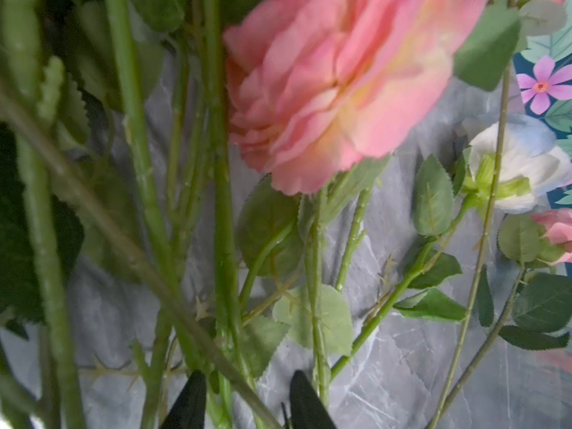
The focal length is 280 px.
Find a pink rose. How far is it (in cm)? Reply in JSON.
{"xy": [341, 50], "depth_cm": 6.3}
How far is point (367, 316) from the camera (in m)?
0.184
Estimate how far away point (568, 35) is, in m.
0.276
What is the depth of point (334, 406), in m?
0.179
